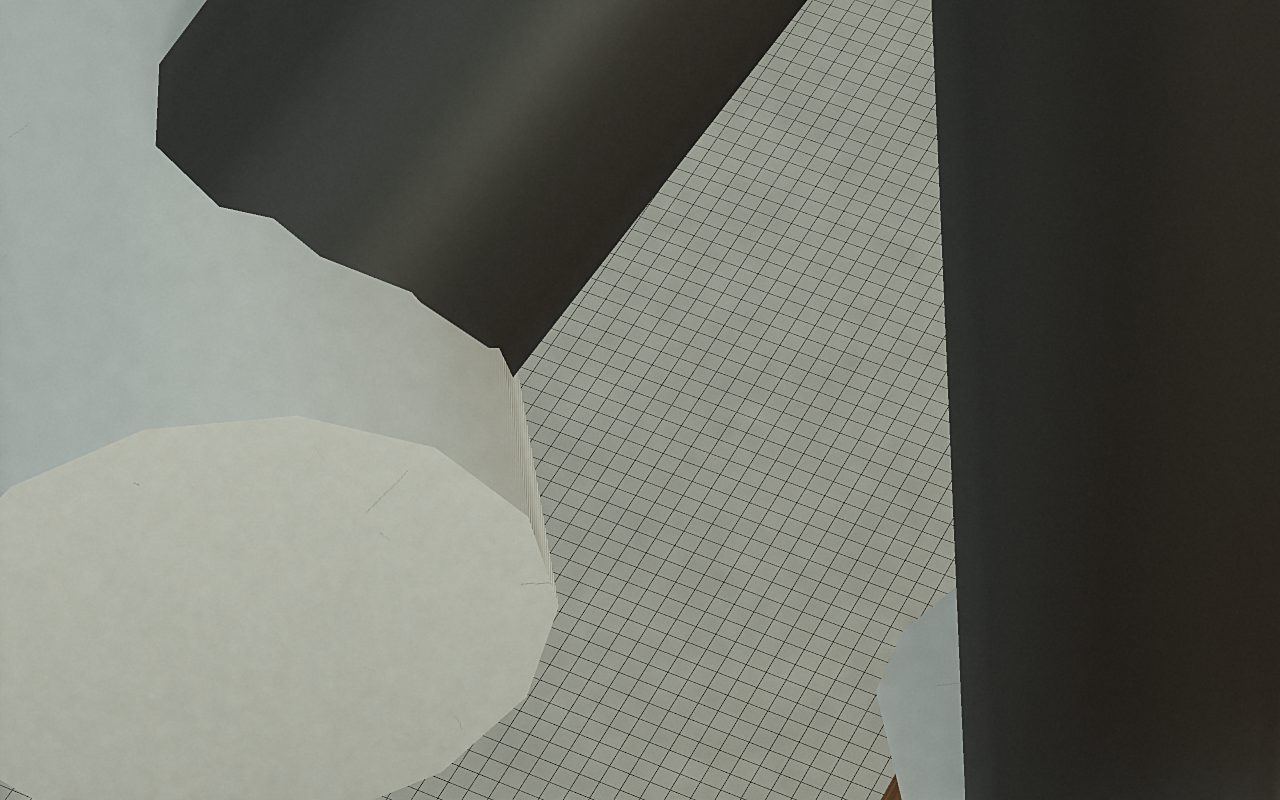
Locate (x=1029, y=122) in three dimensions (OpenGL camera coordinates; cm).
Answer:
(6.8, 4.9, -70.3)

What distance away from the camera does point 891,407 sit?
80.10 inches

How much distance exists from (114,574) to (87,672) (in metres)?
0.023

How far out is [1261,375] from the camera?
2.468ft

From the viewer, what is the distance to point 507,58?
1.935 feet

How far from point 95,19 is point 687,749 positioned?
1281 millimetres

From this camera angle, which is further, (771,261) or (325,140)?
(771,261)

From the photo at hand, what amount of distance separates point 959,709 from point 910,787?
2.6cm

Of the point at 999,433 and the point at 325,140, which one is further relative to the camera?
the point at 999,433

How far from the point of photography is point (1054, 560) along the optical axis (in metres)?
0.787

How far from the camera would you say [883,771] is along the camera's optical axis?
187.6 cm

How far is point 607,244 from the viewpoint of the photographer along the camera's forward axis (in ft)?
2.038

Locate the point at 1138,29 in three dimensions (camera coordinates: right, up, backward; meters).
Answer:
(0.084, 0.063, -0.677)

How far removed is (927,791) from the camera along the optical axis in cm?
90.7

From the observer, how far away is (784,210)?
213.1 centimetres

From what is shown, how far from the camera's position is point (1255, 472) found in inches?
30.40

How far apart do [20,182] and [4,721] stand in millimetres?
82

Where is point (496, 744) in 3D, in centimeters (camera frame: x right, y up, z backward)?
(-6.7, -16.2, -188.4)

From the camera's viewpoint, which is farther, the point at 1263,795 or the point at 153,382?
the point at 1263,795

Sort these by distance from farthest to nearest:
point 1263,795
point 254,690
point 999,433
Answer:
point 1263,795, point 999,433, point 254,690

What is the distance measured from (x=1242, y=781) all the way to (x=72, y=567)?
1.112 feet

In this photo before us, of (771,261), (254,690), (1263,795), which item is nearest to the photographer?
(254,690)

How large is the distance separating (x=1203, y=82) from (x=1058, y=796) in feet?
0.685
